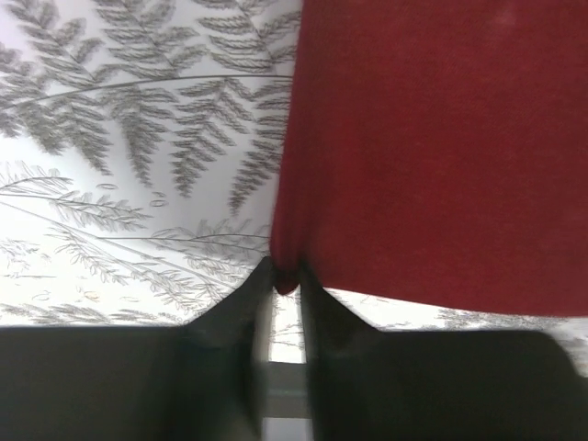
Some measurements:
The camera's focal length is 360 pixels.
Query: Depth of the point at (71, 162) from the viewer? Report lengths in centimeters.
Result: I'd estimate 10.9cm.
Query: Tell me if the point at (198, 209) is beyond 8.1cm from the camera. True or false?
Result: true
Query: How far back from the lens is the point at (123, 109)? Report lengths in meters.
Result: I'd estimate 0.097m.
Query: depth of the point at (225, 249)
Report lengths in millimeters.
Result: Estimated at 143mm.
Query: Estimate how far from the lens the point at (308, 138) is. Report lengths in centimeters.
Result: About 10.4cm.
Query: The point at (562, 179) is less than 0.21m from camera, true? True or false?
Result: true
